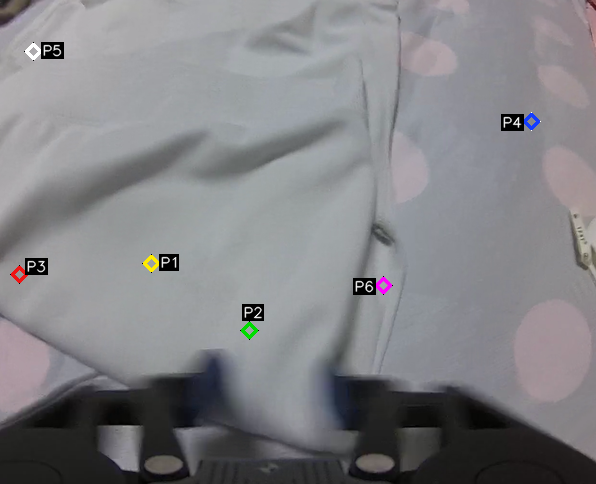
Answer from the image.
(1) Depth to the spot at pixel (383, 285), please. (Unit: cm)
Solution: 20.0 centimeters.
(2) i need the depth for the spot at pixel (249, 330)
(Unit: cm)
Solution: 16.0 centimeters.
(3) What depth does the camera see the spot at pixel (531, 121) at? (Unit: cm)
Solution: 26.2 centimeters.
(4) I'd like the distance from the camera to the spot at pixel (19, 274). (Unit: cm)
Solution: 19.1 centimeters.
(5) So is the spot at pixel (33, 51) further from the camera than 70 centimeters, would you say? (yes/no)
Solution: No.
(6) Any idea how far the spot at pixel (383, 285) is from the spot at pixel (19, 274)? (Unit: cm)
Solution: 24.0 centimeters.
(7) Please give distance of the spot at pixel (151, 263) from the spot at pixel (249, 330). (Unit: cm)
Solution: 7.7 centimeters.
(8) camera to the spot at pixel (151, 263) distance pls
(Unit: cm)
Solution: 19.5 centimeters.
